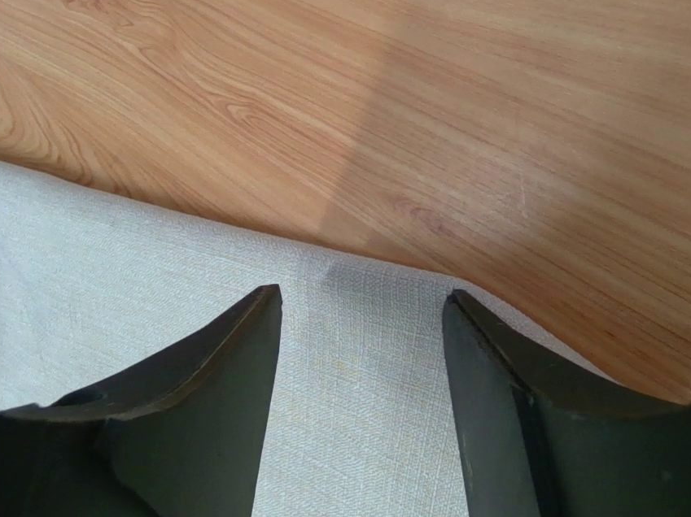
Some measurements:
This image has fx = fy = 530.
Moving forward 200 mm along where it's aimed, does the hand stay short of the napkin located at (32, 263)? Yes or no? No.
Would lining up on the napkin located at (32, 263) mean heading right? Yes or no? No.
